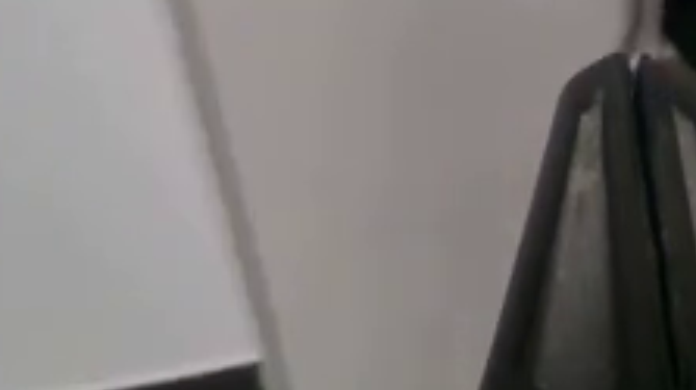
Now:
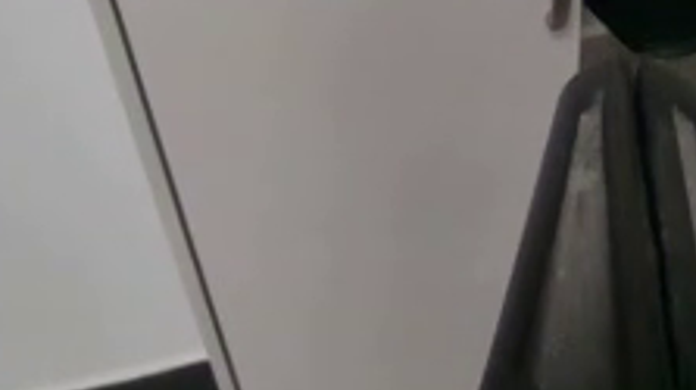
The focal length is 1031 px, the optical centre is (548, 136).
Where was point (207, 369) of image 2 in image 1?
[258, 370]
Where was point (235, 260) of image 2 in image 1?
[292, 272]
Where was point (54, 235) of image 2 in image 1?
[111, 233]
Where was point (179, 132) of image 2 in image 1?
[243, 143]
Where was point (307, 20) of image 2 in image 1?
[377, 35]
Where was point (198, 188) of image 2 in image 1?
[259, 200]
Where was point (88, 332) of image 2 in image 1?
[140, 330]
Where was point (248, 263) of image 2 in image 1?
[305, 276]
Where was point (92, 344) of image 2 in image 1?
[143, 342]
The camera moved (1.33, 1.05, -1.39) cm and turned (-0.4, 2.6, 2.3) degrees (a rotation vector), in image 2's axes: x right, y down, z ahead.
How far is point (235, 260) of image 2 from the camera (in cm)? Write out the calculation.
Match in image 1: (292, 272)
Lens distortion: small
Without the rotation = (292, 272) rotated by (0.4, -2.6, -2.3) degrees = (248, 278)
Parallax in y = 278 - 260 = 18 px
Pixels from centre = 278 - 136 = 142 px
Depth = (focal length · move down - pixels from centre · move ahead) / parallax = (1031 · 1.05 - 142 · (-1.39)) / 18 = (1082.55 - (-197.38)) / 18 = 1279.93 / 18 = 71.1 cm
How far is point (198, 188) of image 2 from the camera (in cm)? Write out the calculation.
Match in image 1: (259, 200)
Lens distortion: small
Without the rotation = (259, 200) rotated by (0.4, -2.6, -2.3) degrees = (211, 206)
Parallax in y = 206 - 188 = 18 px
Pixels from centre = 206 - 136 = 70 px
Depth = (focal length · move down - pixels from centre · move ahead) / parallax = (1031 · 1.05 - 70 · (-1.39)) / 18 = (1082.55 - (-97.3)) / 18 = 1179.85 / 18 = 65.5 cm
